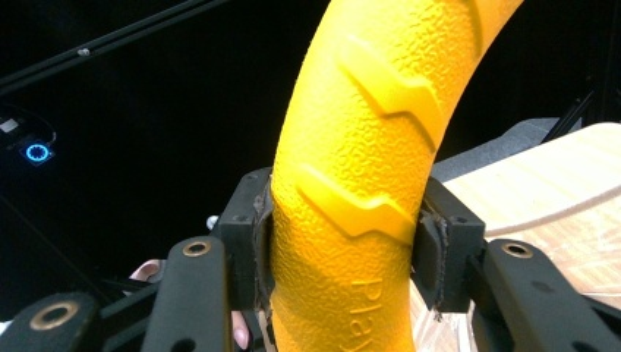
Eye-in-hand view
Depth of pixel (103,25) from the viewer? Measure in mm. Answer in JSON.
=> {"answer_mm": 895}
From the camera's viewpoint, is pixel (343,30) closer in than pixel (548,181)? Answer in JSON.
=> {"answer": true}
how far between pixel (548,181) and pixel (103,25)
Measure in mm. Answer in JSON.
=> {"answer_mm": 1114}
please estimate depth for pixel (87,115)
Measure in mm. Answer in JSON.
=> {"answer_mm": 1036}
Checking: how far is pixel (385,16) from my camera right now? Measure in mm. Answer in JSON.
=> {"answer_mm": 66}
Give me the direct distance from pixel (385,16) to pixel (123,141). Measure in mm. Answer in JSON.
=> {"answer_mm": 1226}
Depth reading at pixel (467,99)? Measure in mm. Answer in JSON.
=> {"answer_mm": 1187}
